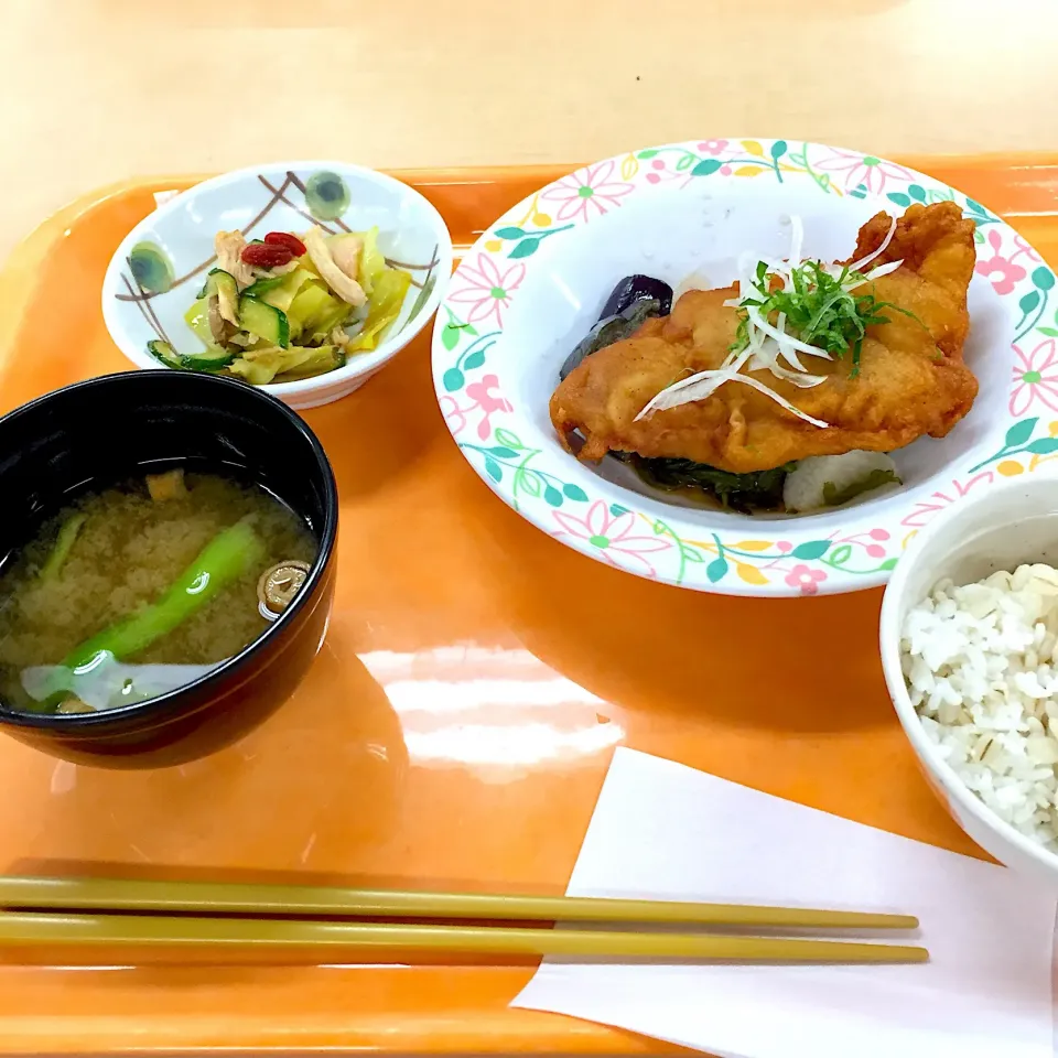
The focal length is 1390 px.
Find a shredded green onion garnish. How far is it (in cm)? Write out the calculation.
Position in the image: (792, 324)
Opposite edges: (636, 419), (903, 262)
Apparent size = √((903 - 636)² + (419 - 262)²) = 310 px
Actual size ≈ 9.7 cm
Depth = focal length · actual size / apparent size = 1390 · 9.7 / 310 = 43.5 cm
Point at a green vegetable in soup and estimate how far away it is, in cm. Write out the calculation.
Position in the image: (177, 597)
Opposite edges: (69, 668), (259, 538)
Apparent size = √((259 - 69)² + (668 - 538)²) = 230 px
Actual size ≈ 6.6 cm
Depth = focal length · actual size / apparent size = 1390 · 6.6 / 230 = 39.9 cm
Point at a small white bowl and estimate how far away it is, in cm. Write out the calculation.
Position in the image: (258, 214)
Opposite edges: (106, 277), (450, 237)
Apparent size = √((450 - 106)² + (277 - 237)²) = 346 px
Actual size ≈ 12.9 cm
Depth = focal length · actual size / apparent size = 1390 · 12.9 / 346 = 51.8 cm
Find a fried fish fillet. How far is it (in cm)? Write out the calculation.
Position in the image: (748, 417)
Opposite edges: (560, 436), (967, 317)
Apparent size = √((967 - 560)² + (436 - 317)²) = 424 px
Actual size ≈ 13.4 cm
Depth = focal length · actual size / apparent size = 1390 · 13.4 / 424 = 43.9 cm
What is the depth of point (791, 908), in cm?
36.8
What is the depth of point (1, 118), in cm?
67.9
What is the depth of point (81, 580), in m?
0.400
